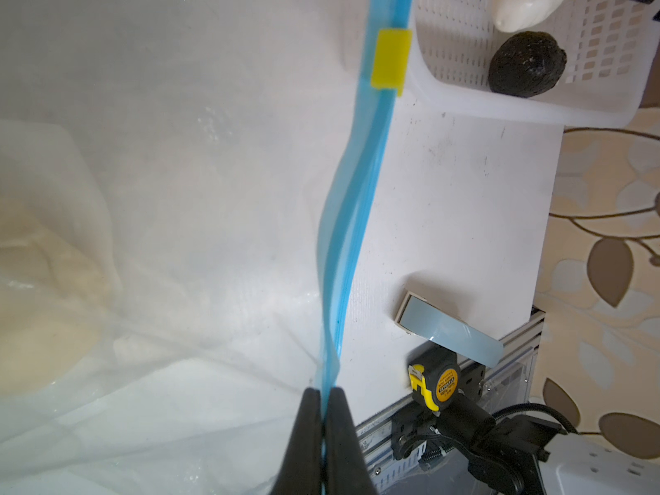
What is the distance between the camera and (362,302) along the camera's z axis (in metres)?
0.300

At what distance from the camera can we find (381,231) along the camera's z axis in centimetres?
29.1

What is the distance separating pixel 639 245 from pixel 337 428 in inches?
23.91

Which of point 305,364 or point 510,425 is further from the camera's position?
point 510,425

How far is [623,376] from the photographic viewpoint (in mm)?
483

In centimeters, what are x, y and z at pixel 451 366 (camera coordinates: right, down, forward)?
(15.7, 14.5, 36.1)

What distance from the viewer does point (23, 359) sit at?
163mm

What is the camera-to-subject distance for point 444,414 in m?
0.376

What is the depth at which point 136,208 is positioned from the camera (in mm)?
176

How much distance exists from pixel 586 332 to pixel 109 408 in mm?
706

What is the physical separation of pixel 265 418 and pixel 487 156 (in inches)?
15.07

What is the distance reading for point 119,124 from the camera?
163 mm

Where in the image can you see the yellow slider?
(391, 64)

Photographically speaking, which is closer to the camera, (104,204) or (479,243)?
(104,204)

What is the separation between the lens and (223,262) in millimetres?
213

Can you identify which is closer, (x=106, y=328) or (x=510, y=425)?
(x=106, y=328)

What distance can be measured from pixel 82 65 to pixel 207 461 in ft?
0.953

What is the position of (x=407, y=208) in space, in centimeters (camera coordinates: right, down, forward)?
(8.4, -3.9, 30.3)
